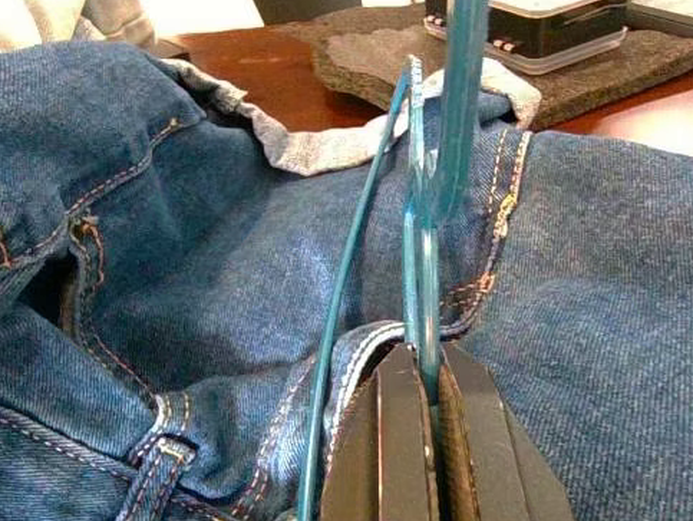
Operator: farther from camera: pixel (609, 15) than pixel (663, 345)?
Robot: yes
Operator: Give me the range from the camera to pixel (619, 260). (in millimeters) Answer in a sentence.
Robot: That's 151 mm.
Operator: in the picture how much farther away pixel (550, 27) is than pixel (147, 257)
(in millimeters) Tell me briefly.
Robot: 161 mm, approximately.
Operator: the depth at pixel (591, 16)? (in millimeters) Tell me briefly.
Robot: Estimated at 365 mm.
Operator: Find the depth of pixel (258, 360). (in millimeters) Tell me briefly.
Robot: About 170 mm.
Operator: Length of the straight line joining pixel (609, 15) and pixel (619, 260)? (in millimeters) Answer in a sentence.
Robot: I'd say 287 mm.
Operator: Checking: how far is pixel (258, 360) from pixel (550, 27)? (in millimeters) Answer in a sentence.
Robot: It's about 295 mm.
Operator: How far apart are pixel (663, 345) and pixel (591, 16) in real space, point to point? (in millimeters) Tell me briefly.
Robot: About 306 mm apart.
